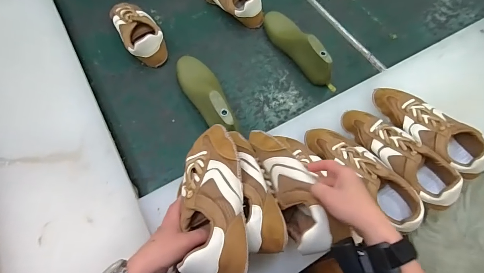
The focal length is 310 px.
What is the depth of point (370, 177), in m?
0.52
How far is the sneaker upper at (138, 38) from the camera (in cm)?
76.6
